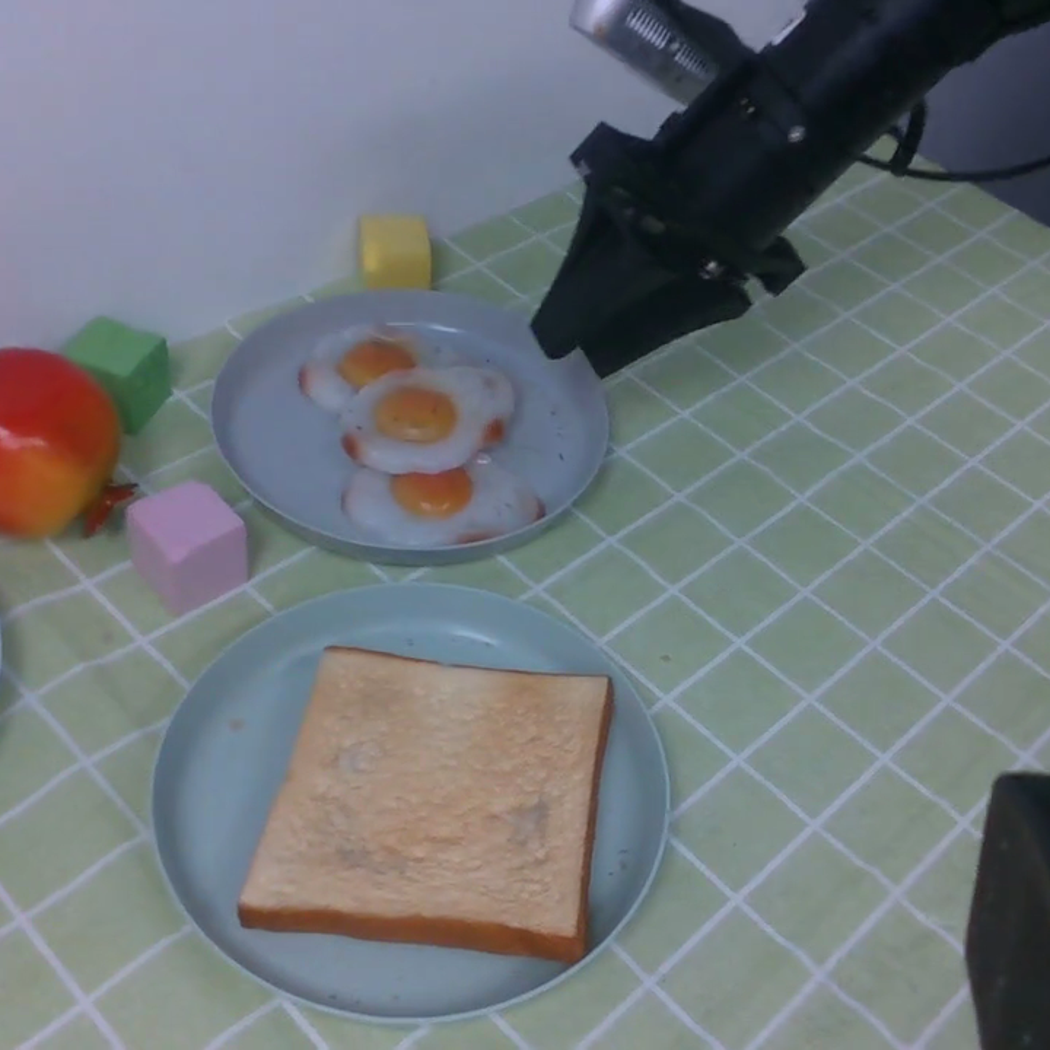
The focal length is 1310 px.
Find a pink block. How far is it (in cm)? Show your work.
Location: (187, 537)
Endpoints: (162, 491), (215, 597)
Size in the image = √((215 - 162)² + (597 - 491)²) = 119 px
Physical size ≈ 4.8 cm
Distance from the camera = focal length · physical size / size in the image = 1310 · 4.8 / 119 = 52.8 cm
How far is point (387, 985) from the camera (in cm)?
43.7
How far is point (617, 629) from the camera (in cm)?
56.5
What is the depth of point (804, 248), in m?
0.795
